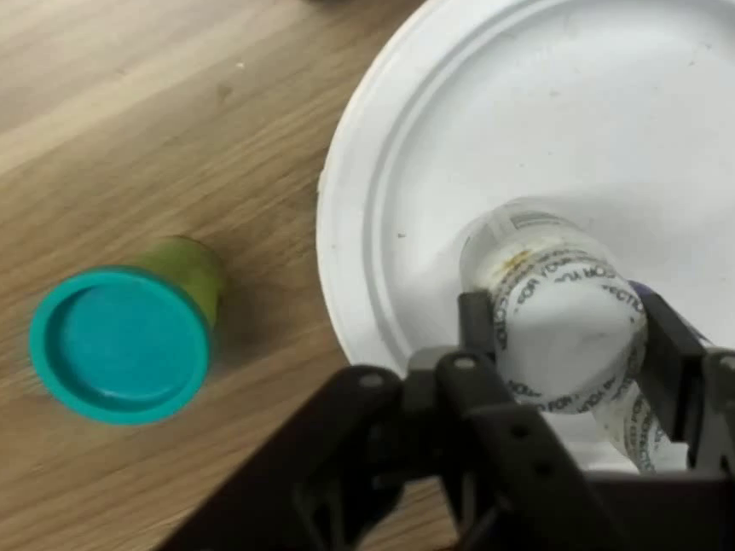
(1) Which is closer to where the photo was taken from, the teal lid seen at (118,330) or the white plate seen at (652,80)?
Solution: teal lid
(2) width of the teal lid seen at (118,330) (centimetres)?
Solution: 5.0
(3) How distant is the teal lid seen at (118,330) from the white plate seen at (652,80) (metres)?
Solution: 0.196
